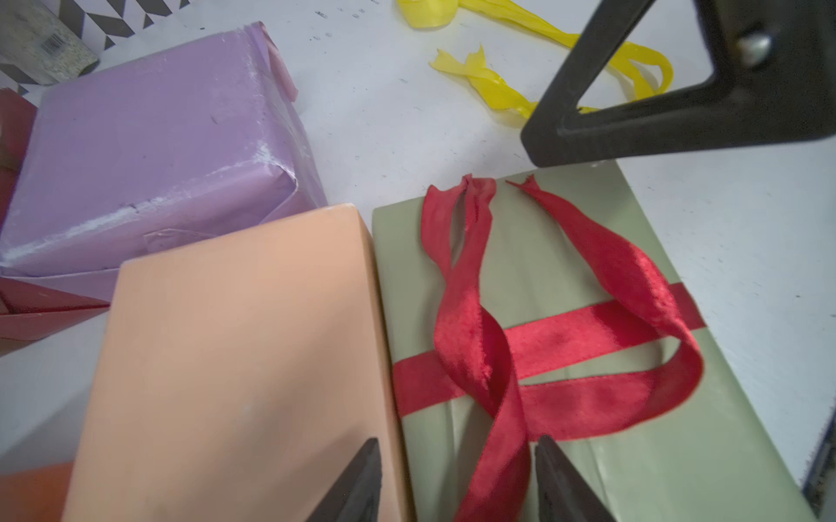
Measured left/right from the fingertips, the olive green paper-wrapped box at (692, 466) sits 9 cm right.
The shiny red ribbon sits 3 cm from the gripper's fingertips.
